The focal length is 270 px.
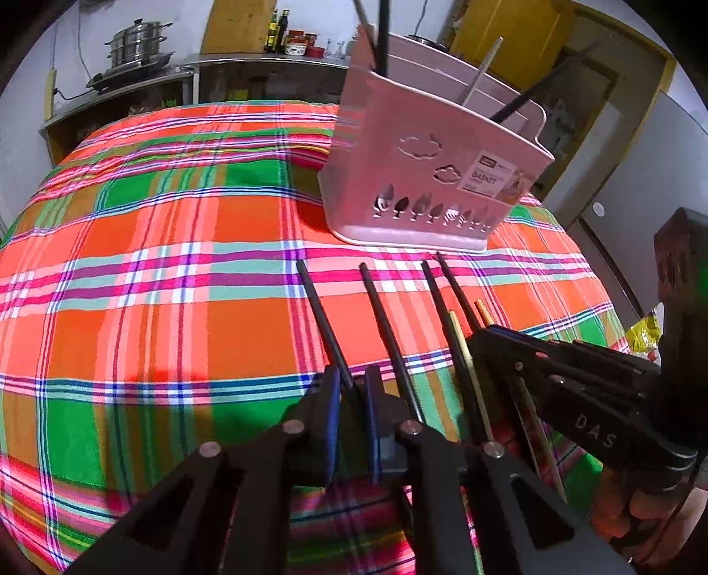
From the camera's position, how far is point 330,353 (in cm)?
13.2

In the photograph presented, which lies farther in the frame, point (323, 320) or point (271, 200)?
point (271, 200)

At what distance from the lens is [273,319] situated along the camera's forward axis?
133mm

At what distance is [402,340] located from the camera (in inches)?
5.74

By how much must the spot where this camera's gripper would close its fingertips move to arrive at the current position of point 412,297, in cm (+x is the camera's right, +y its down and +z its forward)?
(3.9, -3.9, 3.5)

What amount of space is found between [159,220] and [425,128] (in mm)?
173

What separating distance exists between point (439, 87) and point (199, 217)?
0.583ft

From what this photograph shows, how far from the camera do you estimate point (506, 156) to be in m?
0.132

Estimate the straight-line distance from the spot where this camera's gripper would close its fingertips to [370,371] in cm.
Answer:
1.8

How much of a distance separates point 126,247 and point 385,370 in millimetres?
174

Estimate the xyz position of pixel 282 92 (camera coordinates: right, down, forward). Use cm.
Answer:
(-33.7, -106.7, 103.8)

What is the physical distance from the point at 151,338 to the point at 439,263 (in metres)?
0.187

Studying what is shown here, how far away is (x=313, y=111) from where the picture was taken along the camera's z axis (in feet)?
1.102

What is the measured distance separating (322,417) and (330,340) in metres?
0.052

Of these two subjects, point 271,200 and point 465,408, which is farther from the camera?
point 271,200

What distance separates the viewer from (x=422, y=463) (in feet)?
0.205

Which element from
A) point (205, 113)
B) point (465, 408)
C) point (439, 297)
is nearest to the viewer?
point (465, 408)

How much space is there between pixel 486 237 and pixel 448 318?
10.0cm

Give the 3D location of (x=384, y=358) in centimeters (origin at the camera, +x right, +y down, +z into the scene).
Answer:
(1.8, 2.8, 13.8)

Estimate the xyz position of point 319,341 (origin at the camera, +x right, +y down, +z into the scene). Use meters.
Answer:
(-0.015, 0.019, 0.134)

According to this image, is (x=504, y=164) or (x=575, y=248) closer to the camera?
(x=504, y=164)

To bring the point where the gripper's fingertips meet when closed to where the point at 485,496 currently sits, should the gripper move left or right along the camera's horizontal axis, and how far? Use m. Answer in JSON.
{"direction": "right", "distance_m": 0.036}

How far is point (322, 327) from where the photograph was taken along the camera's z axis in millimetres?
137

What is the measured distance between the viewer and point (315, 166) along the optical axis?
21.9 centimetres

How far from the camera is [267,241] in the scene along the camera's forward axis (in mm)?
157

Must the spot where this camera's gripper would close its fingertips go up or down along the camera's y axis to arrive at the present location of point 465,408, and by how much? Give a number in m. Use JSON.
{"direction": "down", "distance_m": 0.022}

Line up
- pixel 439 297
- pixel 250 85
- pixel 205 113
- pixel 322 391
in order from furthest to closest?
1. pixel 250 85
2. pixel 205 113
3. pixel 439 297
4. pixel 322 391
